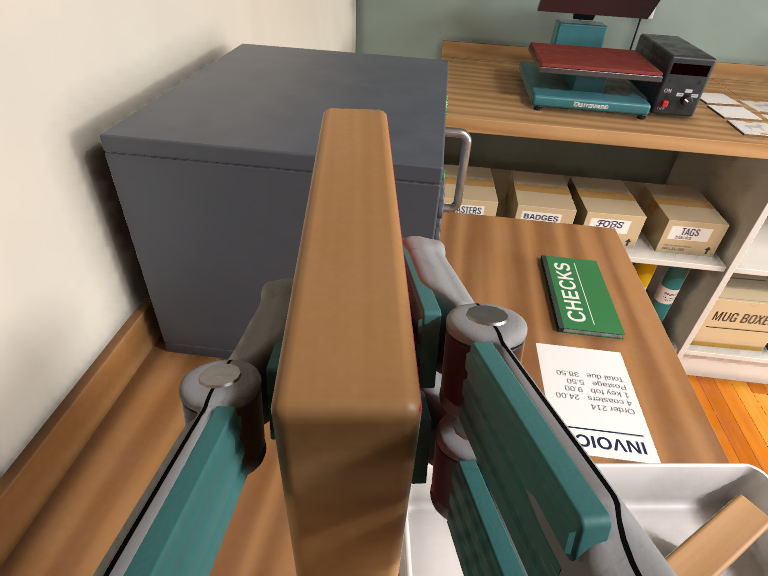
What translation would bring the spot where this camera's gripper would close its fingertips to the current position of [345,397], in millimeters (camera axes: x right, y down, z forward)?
(2, 4, -53)

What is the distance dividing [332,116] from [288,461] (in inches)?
5.08

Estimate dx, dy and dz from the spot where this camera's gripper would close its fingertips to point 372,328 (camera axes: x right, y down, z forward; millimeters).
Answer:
(6, -6, -41)

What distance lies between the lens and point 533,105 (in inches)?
51.92

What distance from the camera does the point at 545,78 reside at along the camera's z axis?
4.616ft

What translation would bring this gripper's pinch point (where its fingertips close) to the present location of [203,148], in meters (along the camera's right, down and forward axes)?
(-0.136, -0.125, 0.265)

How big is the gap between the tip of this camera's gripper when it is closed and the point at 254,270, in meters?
0.356

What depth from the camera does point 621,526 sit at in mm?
53

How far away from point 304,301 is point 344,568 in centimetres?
6.1

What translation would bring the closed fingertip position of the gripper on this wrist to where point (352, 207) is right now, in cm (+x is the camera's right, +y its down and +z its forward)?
(0.1, -3.3, -0.6)

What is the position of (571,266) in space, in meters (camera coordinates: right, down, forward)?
(0.271, -0.031, 0.711)

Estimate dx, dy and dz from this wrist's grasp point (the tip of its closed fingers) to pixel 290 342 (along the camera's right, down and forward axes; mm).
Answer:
(-8, -3, -44)

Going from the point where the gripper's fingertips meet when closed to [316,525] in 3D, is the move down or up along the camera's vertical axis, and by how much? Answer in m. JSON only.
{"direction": "down", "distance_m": 0.033}

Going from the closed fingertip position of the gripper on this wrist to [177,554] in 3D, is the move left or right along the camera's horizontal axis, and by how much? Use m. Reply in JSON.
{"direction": "left", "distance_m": 0.018}

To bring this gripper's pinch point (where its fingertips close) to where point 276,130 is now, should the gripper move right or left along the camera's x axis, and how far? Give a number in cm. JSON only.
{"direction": "left", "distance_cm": 8.4}

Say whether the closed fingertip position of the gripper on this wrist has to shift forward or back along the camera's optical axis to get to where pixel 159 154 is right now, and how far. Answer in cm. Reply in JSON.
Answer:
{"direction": "forward", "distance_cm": 27.3}

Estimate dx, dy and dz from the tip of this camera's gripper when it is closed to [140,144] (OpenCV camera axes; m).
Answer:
(-0.189, -0.129, 0.269)

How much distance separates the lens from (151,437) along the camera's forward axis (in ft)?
1.527

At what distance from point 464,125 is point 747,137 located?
0.690m

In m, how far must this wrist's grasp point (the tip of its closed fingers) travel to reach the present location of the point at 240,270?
0.362
